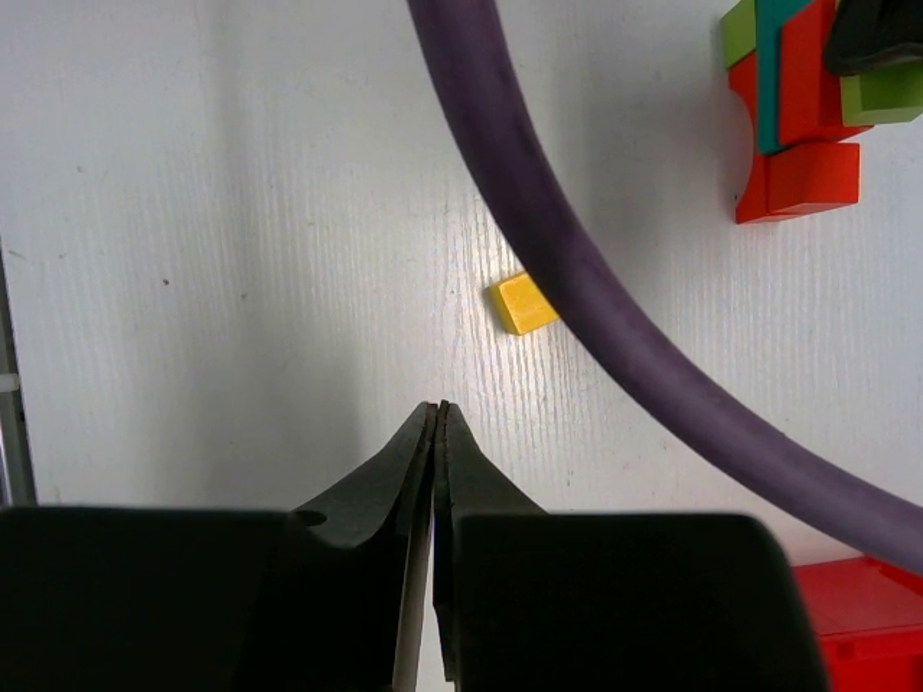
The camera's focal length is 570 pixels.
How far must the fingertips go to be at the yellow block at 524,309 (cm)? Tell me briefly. Something like 10.8 centimeters.
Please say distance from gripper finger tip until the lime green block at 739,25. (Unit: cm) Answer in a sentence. Distance is 24.3 centimeters.
